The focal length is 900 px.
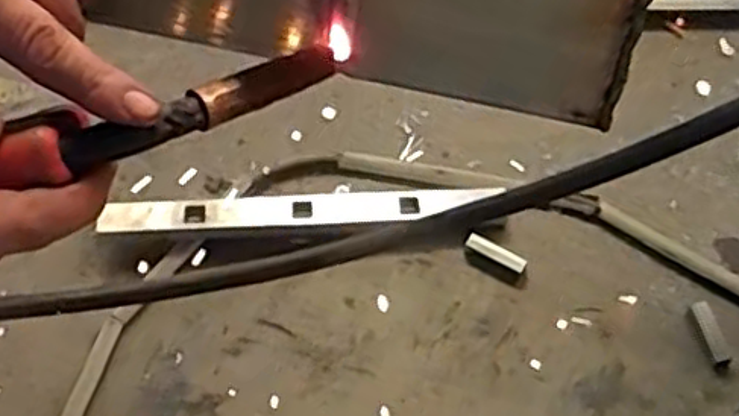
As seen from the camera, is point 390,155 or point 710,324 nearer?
point 710,324

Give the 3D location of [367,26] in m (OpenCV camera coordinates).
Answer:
(-0.001, -0.075, 0.379)

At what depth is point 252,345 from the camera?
107.3 cm

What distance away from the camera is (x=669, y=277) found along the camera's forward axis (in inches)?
43.91

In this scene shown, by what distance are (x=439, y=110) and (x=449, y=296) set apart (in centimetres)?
27.4

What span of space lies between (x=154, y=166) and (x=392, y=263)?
1.136 ft

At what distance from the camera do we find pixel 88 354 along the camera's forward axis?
107.1cm

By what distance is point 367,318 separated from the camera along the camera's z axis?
3.576 ft

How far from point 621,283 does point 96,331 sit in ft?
2.120

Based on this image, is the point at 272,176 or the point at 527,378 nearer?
the point at 527,378

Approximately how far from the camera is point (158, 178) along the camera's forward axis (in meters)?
1.152

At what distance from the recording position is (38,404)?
1040 mm

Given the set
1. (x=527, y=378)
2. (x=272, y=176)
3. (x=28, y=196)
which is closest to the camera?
(x=28, y=196)

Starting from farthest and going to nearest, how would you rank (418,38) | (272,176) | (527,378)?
(272,176)
(527,378)
(418,38)

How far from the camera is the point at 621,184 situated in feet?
3.842

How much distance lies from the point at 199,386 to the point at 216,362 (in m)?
0.035

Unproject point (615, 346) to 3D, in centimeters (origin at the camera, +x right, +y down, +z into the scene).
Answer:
(29.3, 16.6, 107.6)

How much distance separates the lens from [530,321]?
1094 millimetres

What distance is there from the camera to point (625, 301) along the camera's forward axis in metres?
1.102

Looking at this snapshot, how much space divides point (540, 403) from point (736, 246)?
1.075 feet

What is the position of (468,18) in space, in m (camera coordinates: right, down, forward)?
(0.039, -0.075, 0.364)

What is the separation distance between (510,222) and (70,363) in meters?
0.575

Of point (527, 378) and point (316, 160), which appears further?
point (316, 160)
